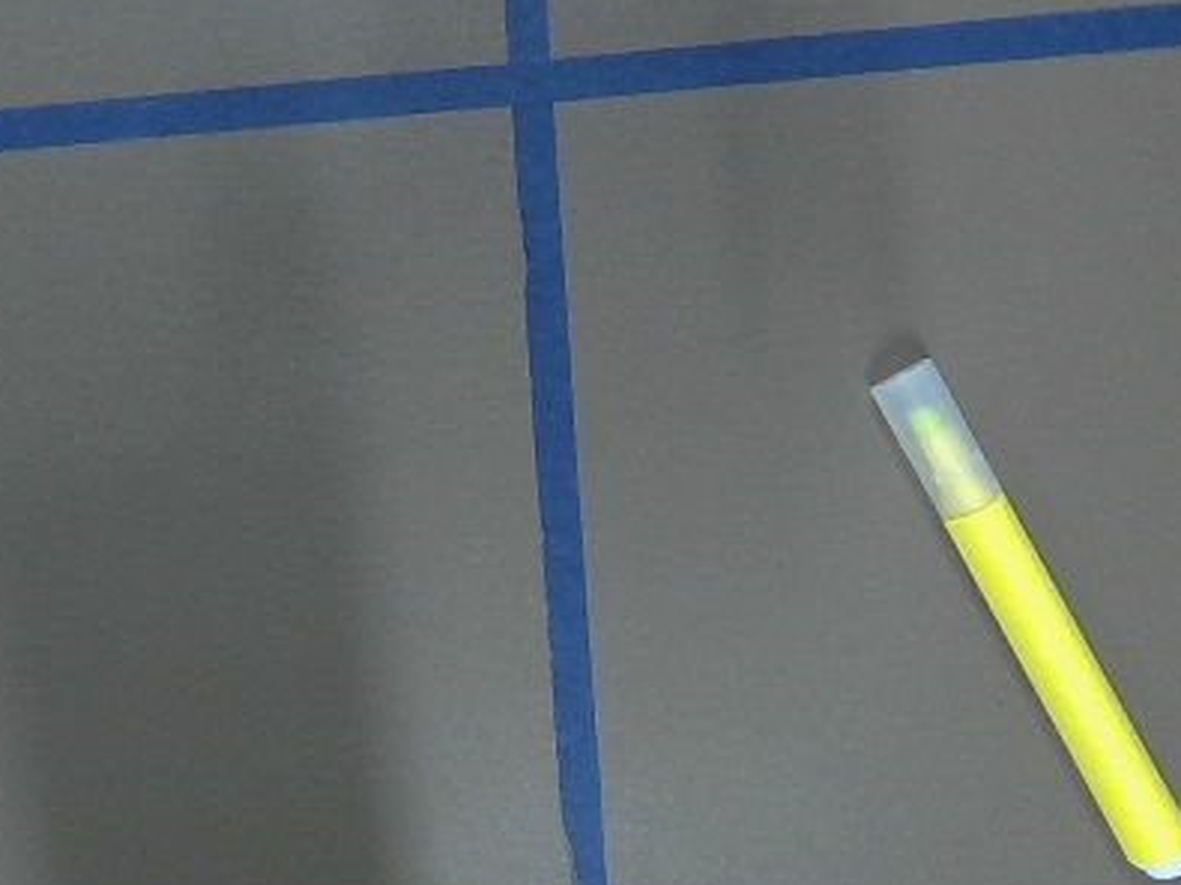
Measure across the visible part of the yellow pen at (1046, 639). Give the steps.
Physical size ≈ 13.5 cm
Edge pixels: (900, 374), (1177, 877)
Apparent size = sqrt((1177 - 900)^2 + (877 - 374)^2) = 574 px
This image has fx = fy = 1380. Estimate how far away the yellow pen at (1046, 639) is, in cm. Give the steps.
Depth = focal length * physical size / apparent size = 1380 * 13.5 / 574 = 32.5 cm
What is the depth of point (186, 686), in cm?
34.4
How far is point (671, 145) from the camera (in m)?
0.33
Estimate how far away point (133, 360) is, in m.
0.34
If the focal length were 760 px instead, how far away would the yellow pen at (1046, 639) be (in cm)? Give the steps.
Depth = focal length * physical size / apparent size = 760 * 13.5 / 574 = 17.9 cm
